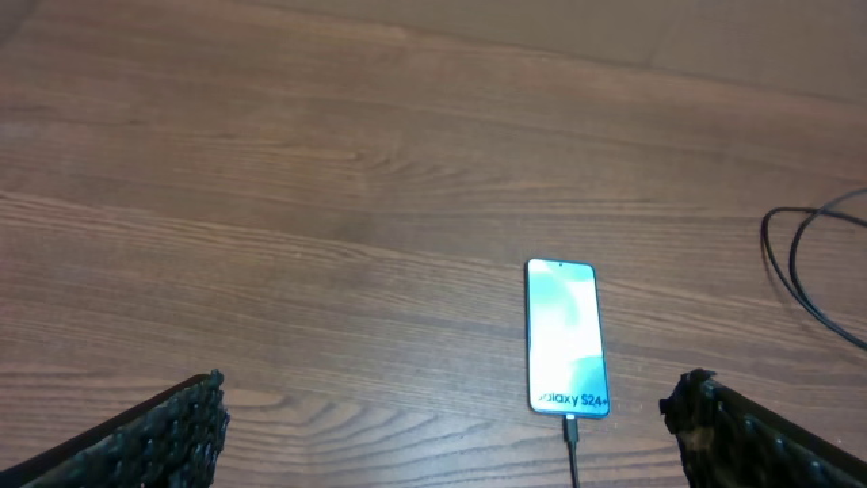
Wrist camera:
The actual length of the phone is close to 6.1 inches.
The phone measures 3.0 inches across.
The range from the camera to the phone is 17.2 inches.
